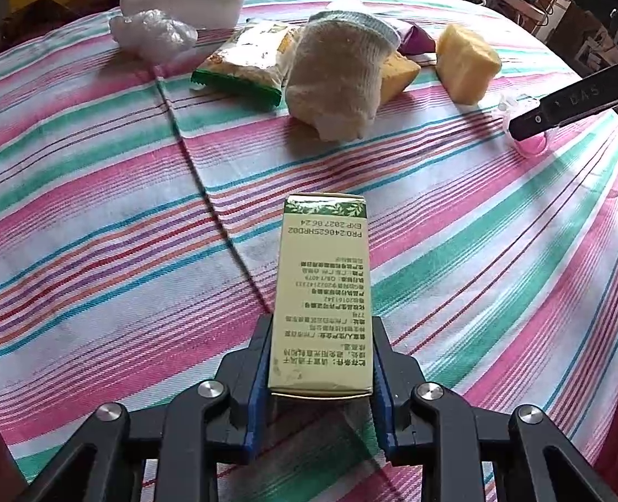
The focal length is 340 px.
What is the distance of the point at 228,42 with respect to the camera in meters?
0.201

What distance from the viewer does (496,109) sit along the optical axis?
0.265 m

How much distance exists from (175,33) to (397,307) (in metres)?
0.226

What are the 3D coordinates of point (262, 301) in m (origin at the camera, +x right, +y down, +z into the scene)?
(-0.019, 0.020, 0.134)

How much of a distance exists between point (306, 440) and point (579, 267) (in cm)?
20.8

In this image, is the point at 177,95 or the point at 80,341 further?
the point at 177,95

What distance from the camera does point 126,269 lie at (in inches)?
5.10

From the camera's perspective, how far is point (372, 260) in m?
0.154

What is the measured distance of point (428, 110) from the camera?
0.233 metres

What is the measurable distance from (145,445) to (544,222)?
24.9 centimetres

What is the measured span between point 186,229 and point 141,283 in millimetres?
32

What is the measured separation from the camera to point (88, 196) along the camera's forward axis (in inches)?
5.58

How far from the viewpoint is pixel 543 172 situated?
0.747 ft

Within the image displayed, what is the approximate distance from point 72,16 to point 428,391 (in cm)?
65.0

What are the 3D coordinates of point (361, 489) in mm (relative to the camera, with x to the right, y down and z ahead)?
(19, 88, 101)

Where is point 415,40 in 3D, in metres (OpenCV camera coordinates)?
(0.101, -0.199, 0.266)

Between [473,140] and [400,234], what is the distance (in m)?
0.125

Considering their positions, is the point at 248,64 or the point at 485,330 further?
the point at 248,64

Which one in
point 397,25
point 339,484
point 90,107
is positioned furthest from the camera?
point 397,25

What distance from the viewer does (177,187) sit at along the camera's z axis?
15.4 cm

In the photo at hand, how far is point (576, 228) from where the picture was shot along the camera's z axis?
20.0cm

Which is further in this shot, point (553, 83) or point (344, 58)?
point (553, 83)

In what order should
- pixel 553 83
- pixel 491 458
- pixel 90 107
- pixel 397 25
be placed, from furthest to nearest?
pixel 553 83 → pixel 397 25 → pixel 90 107 → pixel 491 458
